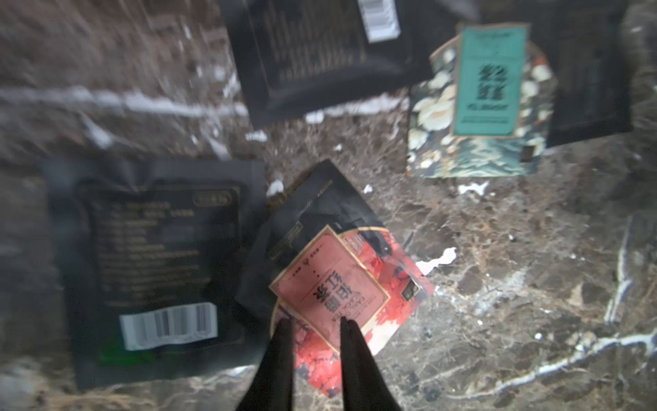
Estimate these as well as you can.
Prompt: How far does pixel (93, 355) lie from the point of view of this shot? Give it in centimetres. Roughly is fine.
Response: 9 centimetres

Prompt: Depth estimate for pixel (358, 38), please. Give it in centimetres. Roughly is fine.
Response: 10 centimetres

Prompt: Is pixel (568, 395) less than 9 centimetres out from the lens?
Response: No

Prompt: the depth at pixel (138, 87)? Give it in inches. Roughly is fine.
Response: 4 inches

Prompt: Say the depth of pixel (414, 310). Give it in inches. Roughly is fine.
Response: 5 inches

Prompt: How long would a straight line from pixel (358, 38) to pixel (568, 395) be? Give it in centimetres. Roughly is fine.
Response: 26 centimetres

